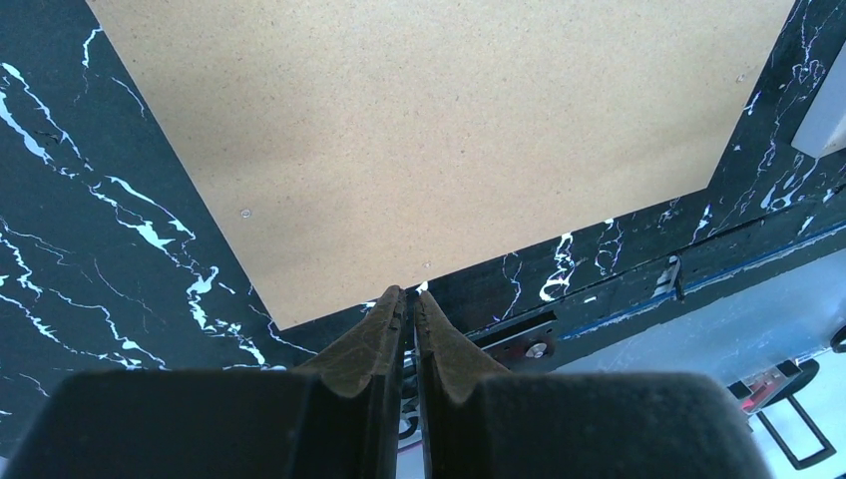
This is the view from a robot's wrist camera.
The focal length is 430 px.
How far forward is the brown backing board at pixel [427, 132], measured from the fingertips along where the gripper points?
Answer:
8.5 centimeters
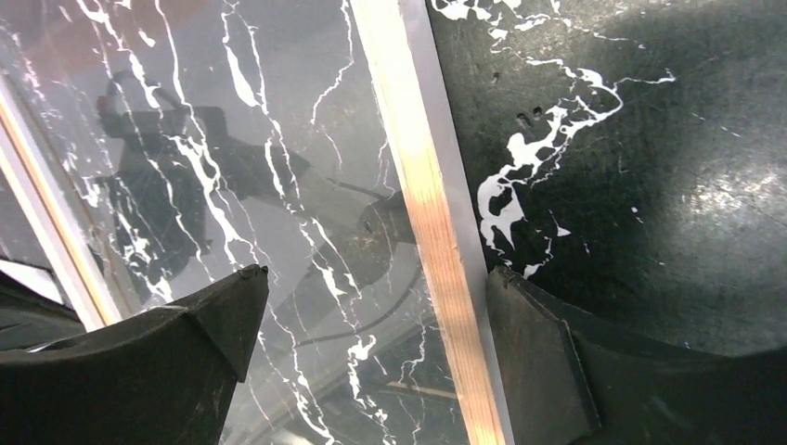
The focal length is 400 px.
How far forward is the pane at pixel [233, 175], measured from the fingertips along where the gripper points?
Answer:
6.8 centimeters
